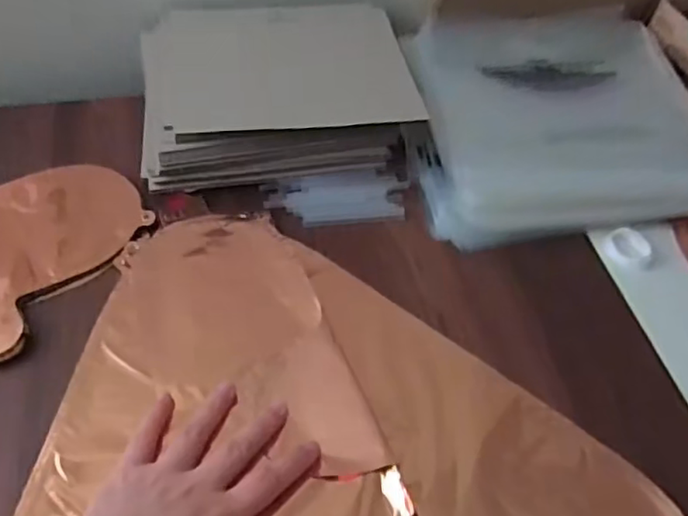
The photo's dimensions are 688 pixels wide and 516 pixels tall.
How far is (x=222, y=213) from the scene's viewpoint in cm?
48.1

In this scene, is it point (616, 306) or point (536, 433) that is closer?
point (536, 433)

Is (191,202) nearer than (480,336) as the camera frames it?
No

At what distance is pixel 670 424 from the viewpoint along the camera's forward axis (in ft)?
1.32

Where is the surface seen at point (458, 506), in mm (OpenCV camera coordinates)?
(64, 143, 352)

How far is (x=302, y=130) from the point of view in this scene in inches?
19.49

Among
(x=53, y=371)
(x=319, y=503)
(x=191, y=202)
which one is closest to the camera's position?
(x=319, y=503)

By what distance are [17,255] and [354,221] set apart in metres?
0.26

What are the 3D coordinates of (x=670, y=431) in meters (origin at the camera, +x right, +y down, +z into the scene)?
(0.201, 0.109, 0.399)

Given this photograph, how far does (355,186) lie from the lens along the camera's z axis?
1.654 ft

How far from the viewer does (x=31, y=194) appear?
0.47m

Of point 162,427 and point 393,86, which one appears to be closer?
point 162,427

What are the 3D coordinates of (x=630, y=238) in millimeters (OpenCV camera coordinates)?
(212, -13, 489)

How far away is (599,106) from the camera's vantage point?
545mm

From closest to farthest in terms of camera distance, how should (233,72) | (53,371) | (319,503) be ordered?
(319,503)
(53,371)
(233,72)

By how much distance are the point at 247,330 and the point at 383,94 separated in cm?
23.5

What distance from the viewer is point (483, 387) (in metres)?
0.40

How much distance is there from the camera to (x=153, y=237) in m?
0.46

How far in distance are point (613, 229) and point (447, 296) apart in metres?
0.14

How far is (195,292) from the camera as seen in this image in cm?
42.7

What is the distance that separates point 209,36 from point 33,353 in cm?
31.5

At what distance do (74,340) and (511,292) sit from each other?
310mm

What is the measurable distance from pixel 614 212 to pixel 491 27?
0.688ft
